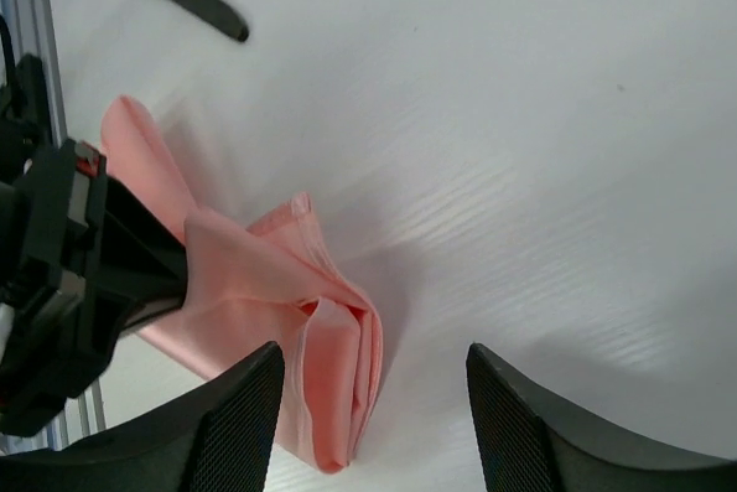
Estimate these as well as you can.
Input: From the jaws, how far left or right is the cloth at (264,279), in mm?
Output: Left by 49 mm
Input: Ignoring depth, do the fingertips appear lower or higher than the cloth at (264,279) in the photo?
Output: Lower
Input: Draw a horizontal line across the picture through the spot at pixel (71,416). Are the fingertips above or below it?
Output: Above
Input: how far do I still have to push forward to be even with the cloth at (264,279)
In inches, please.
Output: ~2.5 in
